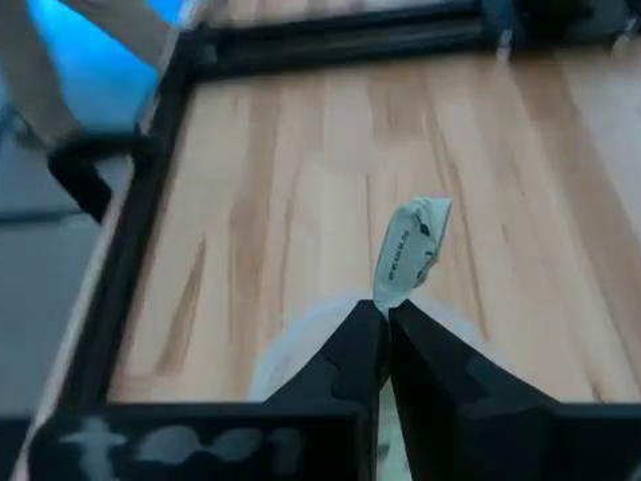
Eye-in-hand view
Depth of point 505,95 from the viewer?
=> Around 36.2 cm.
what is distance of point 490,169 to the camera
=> It's about 32.3 cm away.
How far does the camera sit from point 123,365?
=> Maybe 28.9 cm.
